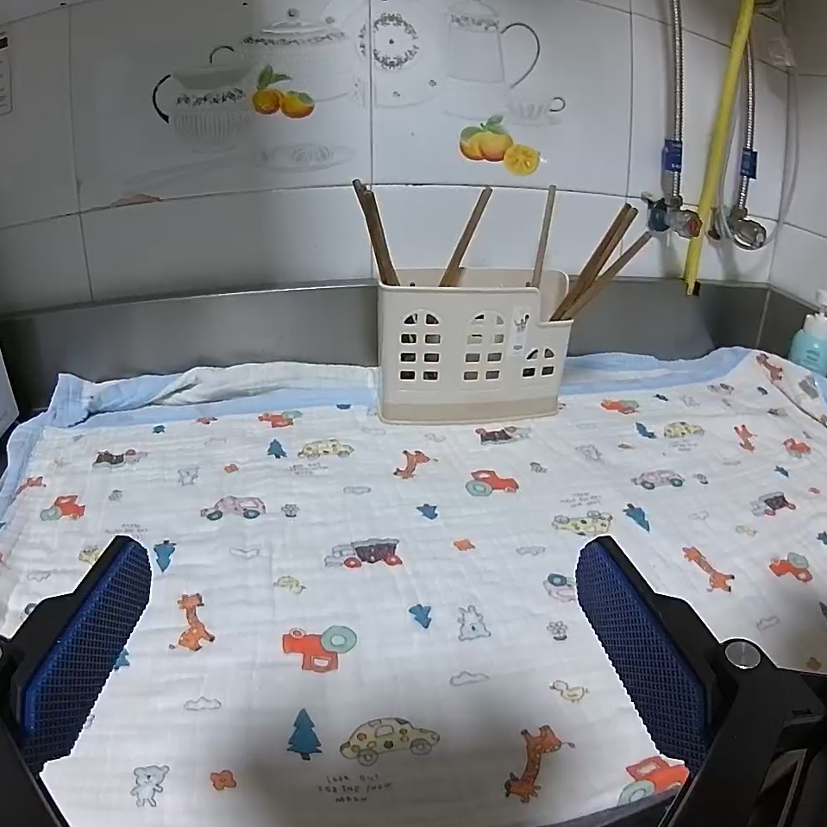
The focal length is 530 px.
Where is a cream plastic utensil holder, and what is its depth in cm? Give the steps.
Position in the image: (474, 352)
Edge pixels: (475, 269), (475, 422)
Apparent size = 422 - 269 = 153 px
Physical size ≈ 15.6 cm
Depth = focal length × physical size / apparent size = 530 × 15.6 / 153 = 54.0 cm
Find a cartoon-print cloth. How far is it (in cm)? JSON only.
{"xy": [364, 655], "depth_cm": 29.1}
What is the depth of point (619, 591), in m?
0.09
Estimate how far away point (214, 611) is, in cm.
31.9
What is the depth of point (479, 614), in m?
0.32
